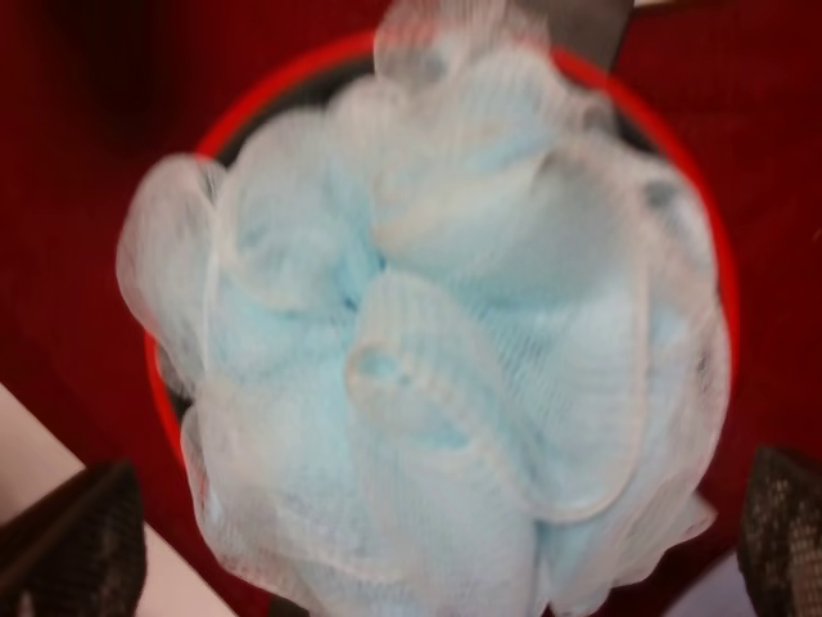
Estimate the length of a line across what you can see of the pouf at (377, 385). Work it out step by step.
Physical size: about 13.3 cm
Endpoints: (194, 508), (687, 180)
Apparent size = sqrt((687 - 194)^2 + (508 - 180)^2) = 592 px
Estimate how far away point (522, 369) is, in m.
0.146
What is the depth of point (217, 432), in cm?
16.5
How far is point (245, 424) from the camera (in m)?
0.160
